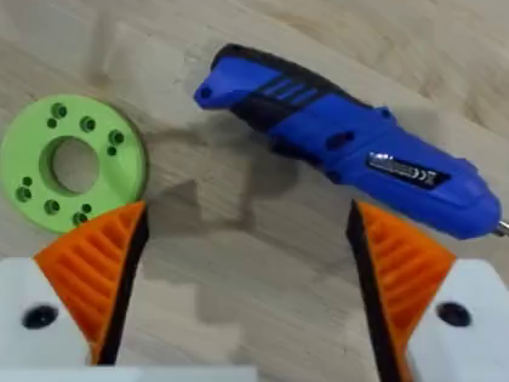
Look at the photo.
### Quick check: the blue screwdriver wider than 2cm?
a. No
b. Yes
b. Yes

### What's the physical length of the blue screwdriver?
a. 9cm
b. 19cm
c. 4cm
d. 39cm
b. 19cm

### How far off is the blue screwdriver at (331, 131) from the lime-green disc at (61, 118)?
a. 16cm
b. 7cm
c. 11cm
a. 16cm

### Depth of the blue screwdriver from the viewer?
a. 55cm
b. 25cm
b. 25cm

